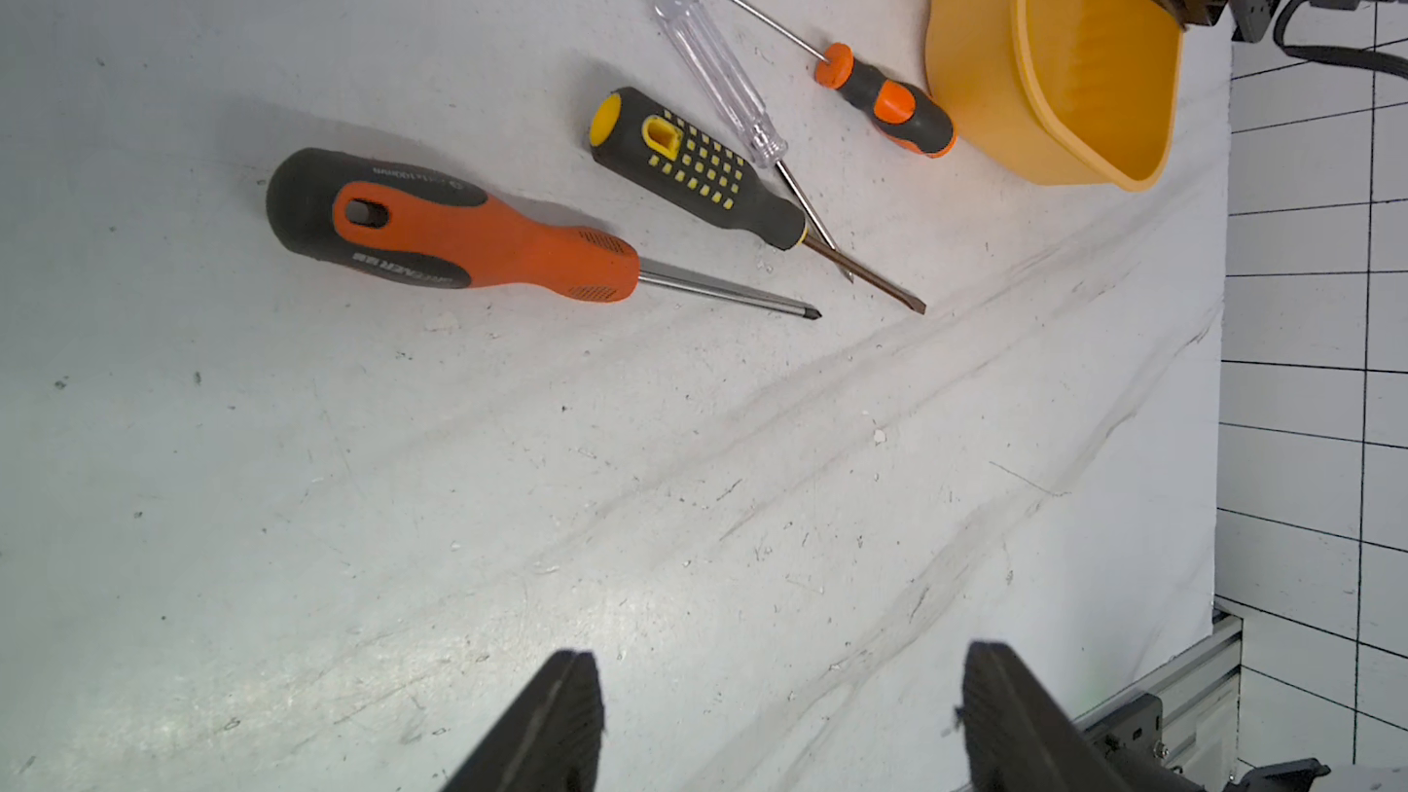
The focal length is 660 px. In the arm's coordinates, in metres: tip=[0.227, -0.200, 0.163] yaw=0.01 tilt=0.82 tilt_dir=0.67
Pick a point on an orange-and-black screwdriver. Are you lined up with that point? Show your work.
Orange-and-black screwdriver: at (384, 218)
Where the gripper would land if lowered straight down: (465, 471)
Gap right in the image ≈ -0.027 m
Gap up in the image ≈ 0.071 m
Image right, in the arm's axes = (cos(yaw), sin(yaw)) = (cos(0.01), sin(0.01)) = (1.000, 0.010)
Image up, in the arm's axes = (-sin(yaw), cos(yaw)) = (-0.010, 1.000)
Move = gap right × image right + gap up × image up = -0.027 × (1.000, 0.010) + 0.071 × (-0.010, 1.000) = (-0.028, 0.071) m
Target = tip + move = (0.227, -0.200) + (-0.028, 0.071) = (0.199, -0.129) m
Distance to move = √((-0.028)² + 0.071²) = 0.076 m
Lined up (within 0.02 m)? 0.076 ≥ 0.02, so no
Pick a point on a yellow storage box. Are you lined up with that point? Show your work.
Yellow storage box: at (1053, 52)
Where the gripper would land if lowered straight down: (465, 471)
Gap right in the image ≈ 0.340 m
Gap up in the image ≈ 0.194 m
Image right, in the arm's axes = (cos(yaw), sin(yaw)) = (cos(0.01), sin(0.01)) = (1.000, 0.010)
Image up, in the arm's axes = (-sin(yaw), cos(yaw)) = (-0.010, 1.000)
Move = gap right × image right + gap up × image up = 0.340 × (1.000, 0.010) + 0.194 × (-0.010, 1.000) = (0.338, 0.197) m
Target = tip + move = (0.227, -0.200) + (0.338, 0.197) = (0.565, -0.003) m
Distance to move = √(0.338² + 0.197²) = 0.391 m
Lined up (within 0.02 m)? 0.391 ≥ 0.02, so no
